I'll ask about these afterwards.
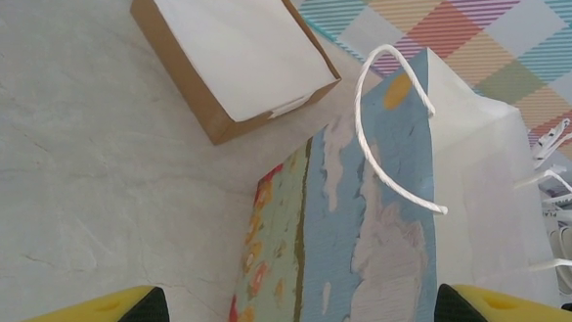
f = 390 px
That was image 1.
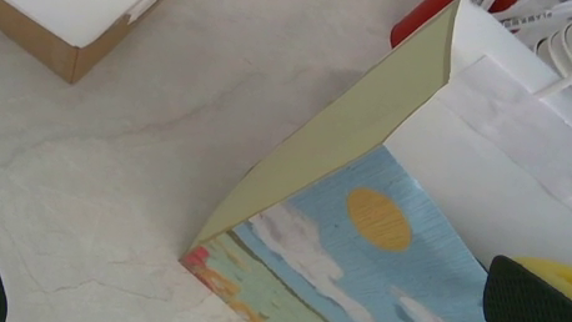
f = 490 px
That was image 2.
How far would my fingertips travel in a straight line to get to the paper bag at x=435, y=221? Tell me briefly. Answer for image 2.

approx 11.0 centimetres

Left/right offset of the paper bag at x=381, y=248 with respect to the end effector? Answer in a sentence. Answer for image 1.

It's 4.9 centimetres to the right.

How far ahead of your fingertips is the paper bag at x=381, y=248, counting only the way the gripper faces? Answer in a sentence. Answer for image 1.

The paper bag at x=381, y=248 is 11.3 centimetres ahead.

